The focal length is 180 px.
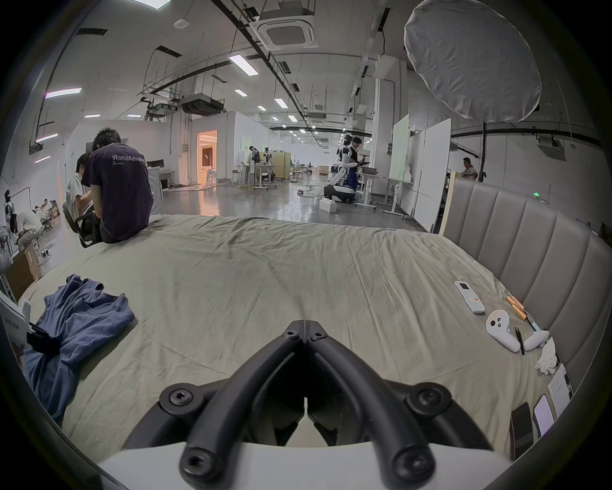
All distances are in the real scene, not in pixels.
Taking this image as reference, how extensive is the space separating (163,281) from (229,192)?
5050 mm

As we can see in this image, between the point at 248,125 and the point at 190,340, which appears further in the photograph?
the point at 248,125

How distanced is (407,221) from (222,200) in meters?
4.036

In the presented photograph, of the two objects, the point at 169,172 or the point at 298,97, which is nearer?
the point at 169,172

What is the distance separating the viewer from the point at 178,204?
142.36 inches

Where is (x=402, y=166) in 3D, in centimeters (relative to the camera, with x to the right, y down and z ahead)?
(194.9, -159.6, 311.4)

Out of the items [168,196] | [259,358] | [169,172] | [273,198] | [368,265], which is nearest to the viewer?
[259,358]

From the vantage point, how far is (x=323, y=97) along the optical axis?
5.724 meters

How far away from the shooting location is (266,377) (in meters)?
0.059

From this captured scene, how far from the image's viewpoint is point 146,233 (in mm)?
662

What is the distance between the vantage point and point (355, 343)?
0.928 ft

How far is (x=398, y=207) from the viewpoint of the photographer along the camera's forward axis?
152.49 inches

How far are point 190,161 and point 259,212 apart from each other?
5586 mm

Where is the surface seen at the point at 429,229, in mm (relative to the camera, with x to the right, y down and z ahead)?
(1825, -232, 2276)

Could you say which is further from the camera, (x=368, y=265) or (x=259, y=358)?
(x=368, y=265)

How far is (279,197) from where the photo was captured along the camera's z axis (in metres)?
4.302

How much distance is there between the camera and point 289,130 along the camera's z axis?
20.537ft

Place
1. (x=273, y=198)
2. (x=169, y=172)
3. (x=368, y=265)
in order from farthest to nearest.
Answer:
(x=169, y=172) > (x=273, y=198) > (x=368, y=265)

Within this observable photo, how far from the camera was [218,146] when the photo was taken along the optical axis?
577.5 cm

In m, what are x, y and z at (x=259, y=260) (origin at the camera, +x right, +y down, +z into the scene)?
(-0.140, 0.045, 0.529)

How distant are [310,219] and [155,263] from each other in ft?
7.719

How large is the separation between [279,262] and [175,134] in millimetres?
7935

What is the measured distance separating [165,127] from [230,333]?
853.8cm
